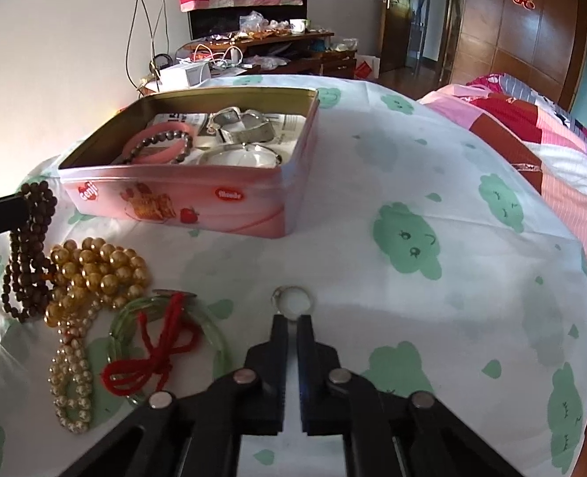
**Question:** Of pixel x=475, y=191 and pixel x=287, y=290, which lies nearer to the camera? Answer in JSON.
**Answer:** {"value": "pixel x=287, y=290"}

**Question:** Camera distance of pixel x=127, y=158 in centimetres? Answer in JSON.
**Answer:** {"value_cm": 19.9}

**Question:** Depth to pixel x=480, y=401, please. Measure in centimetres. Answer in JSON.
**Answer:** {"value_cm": 9.0}

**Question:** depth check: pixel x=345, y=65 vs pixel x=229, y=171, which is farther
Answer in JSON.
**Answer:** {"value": "pixel x=345, y=65"}

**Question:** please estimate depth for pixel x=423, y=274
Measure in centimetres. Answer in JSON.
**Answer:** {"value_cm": 14.1}

